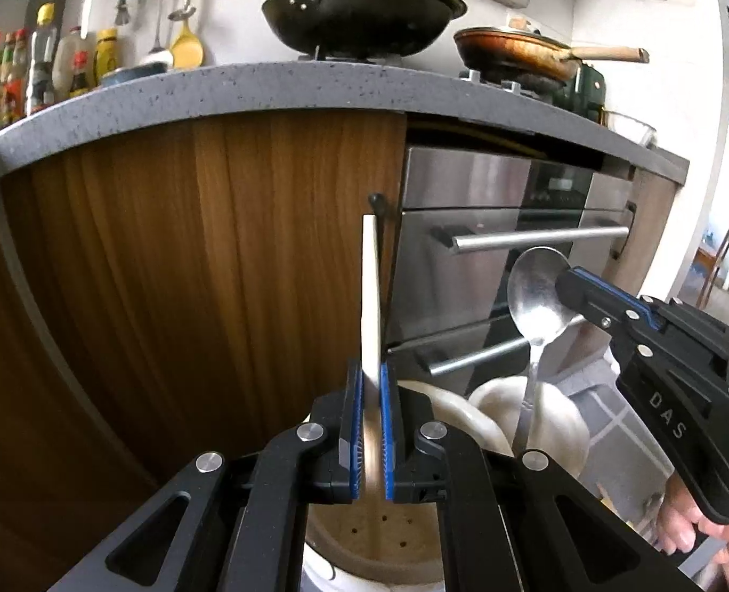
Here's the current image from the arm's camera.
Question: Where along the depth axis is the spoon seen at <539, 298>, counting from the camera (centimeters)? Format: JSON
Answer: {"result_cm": 17.6}

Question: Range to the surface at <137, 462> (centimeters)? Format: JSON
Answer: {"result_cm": 43.5}

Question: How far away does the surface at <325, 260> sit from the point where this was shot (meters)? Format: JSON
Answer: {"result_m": 0.372}

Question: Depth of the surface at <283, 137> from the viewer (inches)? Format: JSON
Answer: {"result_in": 11.0}

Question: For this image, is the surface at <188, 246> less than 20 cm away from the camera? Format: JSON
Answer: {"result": false}

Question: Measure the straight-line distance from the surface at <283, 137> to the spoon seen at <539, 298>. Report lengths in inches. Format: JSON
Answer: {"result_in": 10.1}

